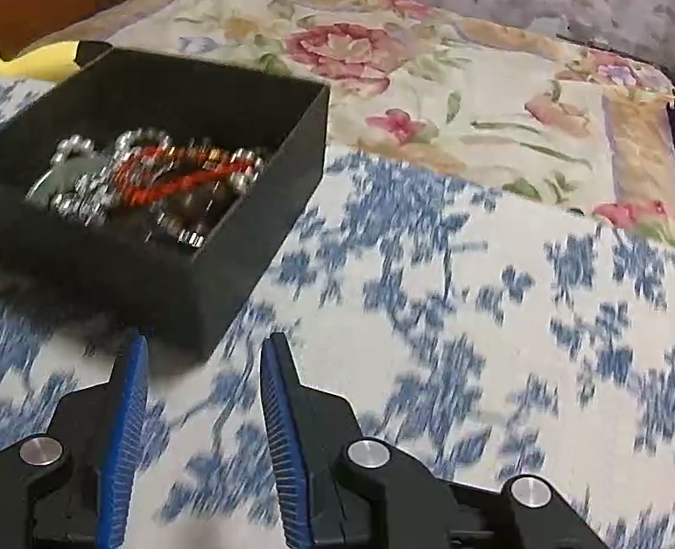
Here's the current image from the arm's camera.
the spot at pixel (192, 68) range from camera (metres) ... 0.258
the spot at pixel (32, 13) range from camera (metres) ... 0.948
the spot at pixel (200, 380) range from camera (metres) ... 0.197
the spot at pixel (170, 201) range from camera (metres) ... 0.223
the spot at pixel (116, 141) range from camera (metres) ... 0.270
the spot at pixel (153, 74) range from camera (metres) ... 0.267
